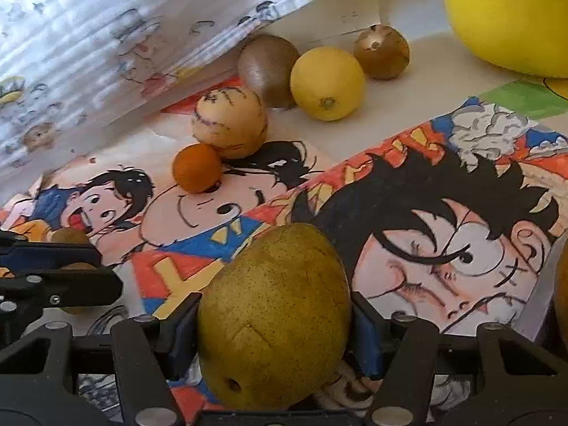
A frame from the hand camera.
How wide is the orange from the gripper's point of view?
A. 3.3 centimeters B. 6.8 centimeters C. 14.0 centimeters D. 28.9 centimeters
A
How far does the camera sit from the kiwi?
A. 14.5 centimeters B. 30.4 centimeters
B
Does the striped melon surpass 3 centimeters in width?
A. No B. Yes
B
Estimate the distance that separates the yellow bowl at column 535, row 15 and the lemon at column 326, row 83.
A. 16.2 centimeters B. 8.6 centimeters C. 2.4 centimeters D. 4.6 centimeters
A
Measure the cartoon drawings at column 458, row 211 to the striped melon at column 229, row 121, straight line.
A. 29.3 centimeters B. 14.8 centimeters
B
